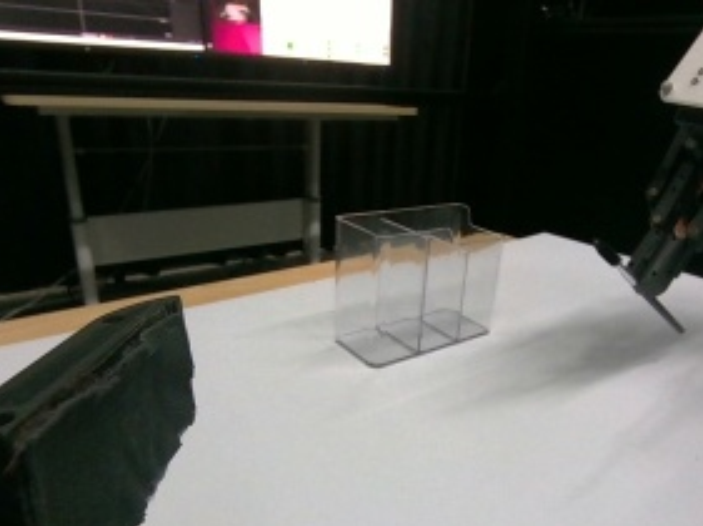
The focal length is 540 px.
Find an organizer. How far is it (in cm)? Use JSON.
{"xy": [419, 261], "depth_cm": 39.0}
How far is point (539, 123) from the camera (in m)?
1.454
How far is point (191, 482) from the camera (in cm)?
27.7
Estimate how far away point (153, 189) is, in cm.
191.0
